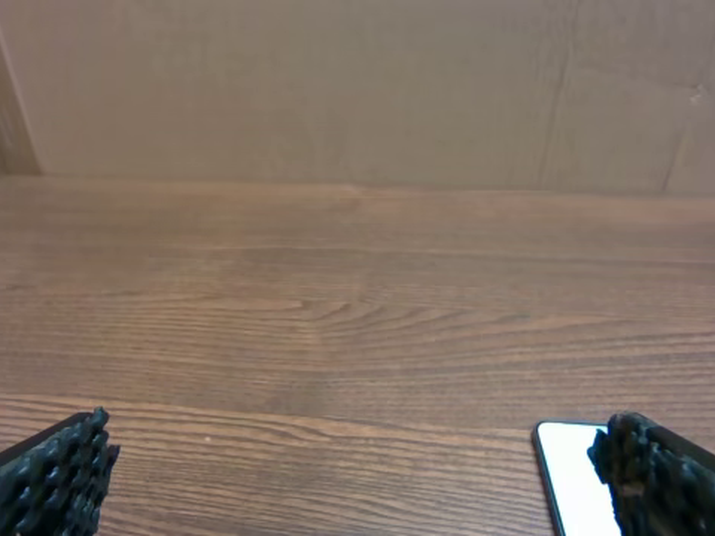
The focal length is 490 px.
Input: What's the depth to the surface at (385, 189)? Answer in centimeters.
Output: Somewhere near 60.7 cm.
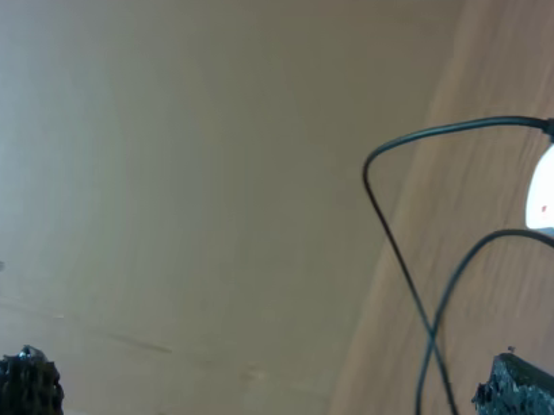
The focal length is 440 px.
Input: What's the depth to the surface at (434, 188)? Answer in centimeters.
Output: Somewhere near 51.0 cm.
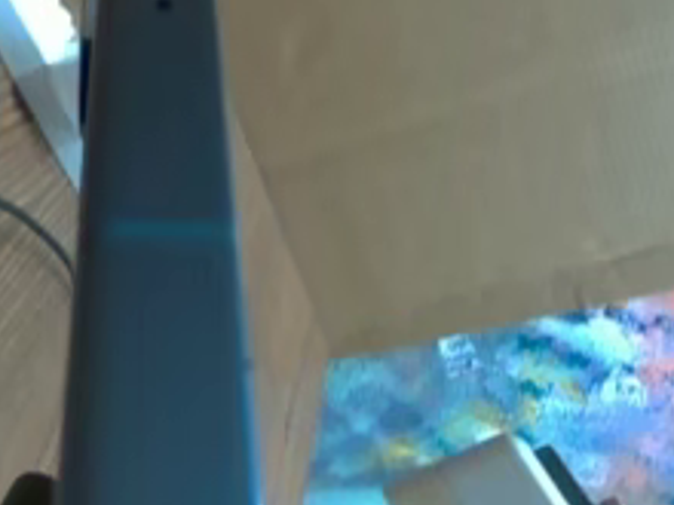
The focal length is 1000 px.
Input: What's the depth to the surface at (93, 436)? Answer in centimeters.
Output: Somewhere near 6.5 cm.
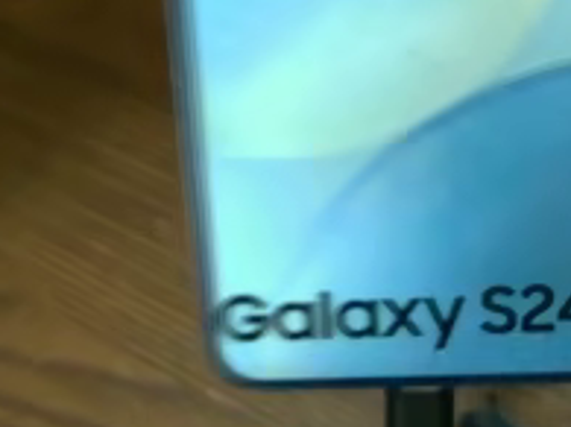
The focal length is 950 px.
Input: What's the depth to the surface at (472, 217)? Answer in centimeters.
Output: Somewhere near 15.5 cm.
